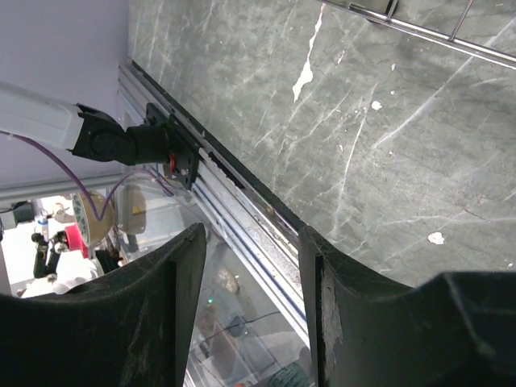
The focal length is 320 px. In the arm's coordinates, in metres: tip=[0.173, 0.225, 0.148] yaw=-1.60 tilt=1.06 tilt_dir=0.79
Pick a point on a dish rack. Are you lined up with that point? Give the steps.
Dish rack: at (380, 16)
Going straight down, the gripper lands at: (409, 187)
Offset right in the image ≈ -0.035 m
Offset up in the image ≈ 0.120 m
Image right, in the arm's axes = (cos(yaw), sin(yaw)) = (cos(-1.60), sin(-1.60)) = (-0.029, -1.000)
Image up, in the arm's axes = (-sin(yaw), cos(yaw)) = (1.000, -0.029)
Move = offset right · image right + offset up · image up = -0.035 · (-0.029, -1.000) + 0.120 · (1.000, -0.029) = (0.121, 0.032) m
New position = tip + move = (0.173, 0.225) + (0.121, 0.032) = (0.294, 0.257) m
Distance to move = √(0.121² + 0.032²) = 0.125 m
Lined up (within 0.02 m)? 0.125 ≥ 0.02, so no
